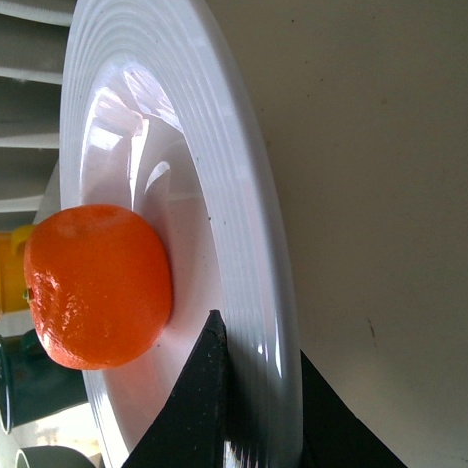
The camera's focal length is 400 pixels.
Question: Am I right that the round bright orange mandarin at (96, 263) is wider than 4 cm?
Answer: Yep

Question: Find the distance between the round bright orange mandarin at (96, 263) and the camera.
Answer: 14.6 cm

